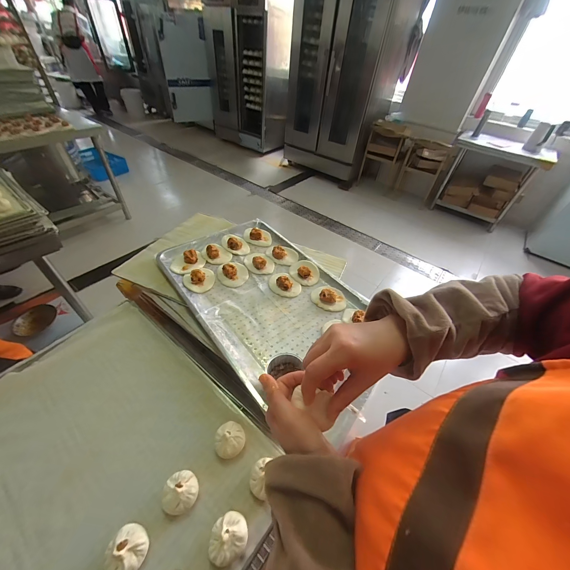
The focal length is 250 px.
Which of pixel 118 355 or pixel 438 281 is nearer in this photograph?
pixel 118 355

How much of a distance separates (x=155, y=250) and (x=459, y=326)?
785 millimetres

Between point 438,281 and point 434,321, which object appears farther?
point 438,281

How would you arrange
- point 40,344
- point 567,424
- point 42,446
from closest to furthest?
point 567,424, point 42,446, point 40,344

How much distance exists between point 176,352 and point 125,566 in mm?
340

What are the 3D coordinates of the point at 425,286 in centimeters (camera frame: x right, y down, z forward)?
(108.2, 1.2, 196.3)

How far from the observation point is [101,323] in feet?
2.00

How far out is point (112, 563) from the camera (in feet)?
1.14

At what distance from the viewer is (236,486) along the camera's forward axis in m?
0.44

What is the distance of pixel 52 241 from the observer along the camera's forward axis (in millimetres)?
891

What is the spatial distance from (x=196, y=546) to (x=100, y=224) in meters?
2.22

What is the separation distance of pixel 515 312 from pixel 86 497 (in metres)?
0.70

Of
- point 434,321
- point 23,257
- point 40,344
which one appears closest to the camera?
point 434,321

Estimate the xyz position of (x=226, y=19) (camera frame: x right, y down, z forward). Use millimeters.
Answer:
(-432, -1958, 1877)

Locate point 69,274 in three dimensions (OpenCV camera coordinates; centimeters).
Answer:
(-158.5, -7.6, 187.5)

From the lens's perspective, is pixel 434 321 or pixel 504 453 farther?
pixel 434 321

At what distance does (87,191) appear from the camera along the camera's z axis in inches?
74.53

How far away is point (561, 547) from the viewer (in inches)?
4.77

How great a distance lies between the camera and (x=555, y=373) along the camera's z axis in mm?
198

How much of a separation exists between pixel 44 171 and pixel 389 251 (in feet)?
8.68

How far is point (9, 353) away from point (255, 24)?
95.56 inches

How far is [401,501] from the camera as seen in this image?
18.3 centimetres

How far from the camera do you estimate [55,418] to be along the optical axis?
19.64 inches
